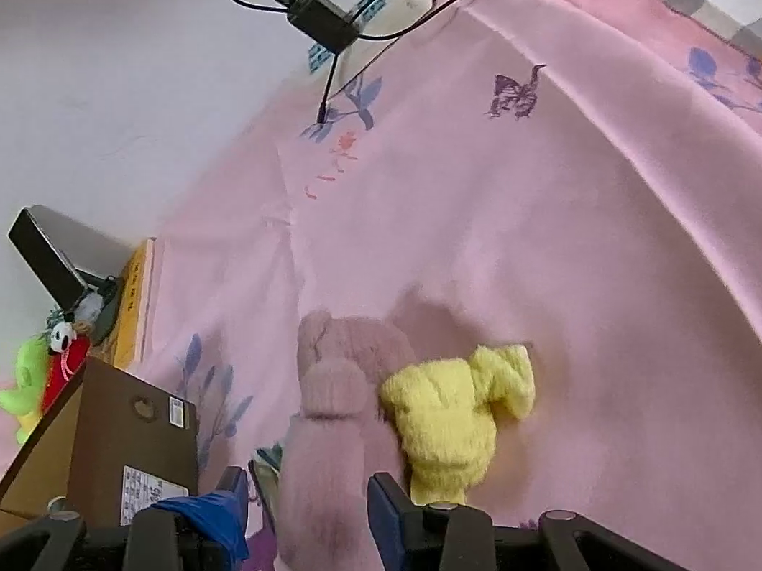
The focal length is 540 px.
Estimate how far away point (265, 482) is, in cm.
32.1
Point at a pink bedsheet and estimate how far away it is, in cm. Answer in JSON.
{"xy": [697, 305], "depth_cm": 18.0}
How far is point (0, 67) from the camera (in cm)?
52.8
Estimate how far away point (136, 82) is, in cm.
58.8
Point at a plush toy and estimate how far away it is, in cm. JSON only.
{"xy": [446, 405], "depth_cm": 22.3}
